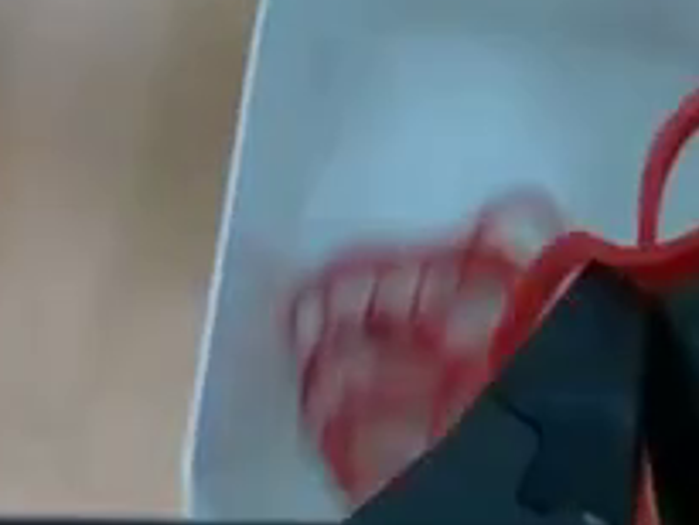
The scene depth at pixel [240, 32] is 35.2 cm.
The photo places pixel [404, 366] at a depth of 29.9 cm.
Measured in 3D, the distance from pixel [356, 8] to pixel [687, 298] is 25.6 cm.
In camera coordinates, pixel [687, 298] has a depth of 9.6 cm.
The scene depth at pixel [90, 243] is 32.0 cm.
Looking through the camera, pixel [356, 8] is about 33.8 cm away.
